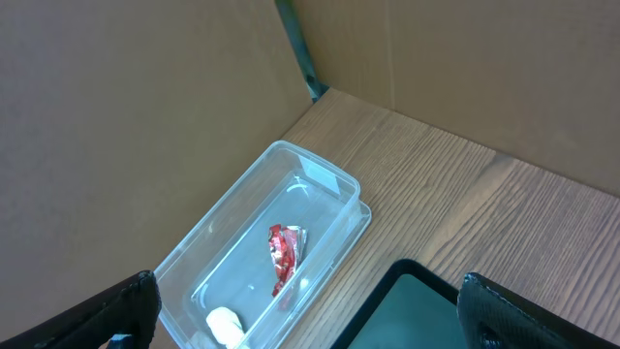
depth of the surface at x=534, y=309
Measure in centimeters. Reply in plain English.
=> Roughly 6.8cm.
How far into the scene is the surface at x=382, y=14, counting from the camera? Measure in centimeters. Reply in plain English.
=> The depth is 46.5cm.
Distance of the surface at x=534, y=309 relative to the surface at x=382, y=14? Measure in centimeters. Reply in plain English.
=> About 48.2cm, straight-line.
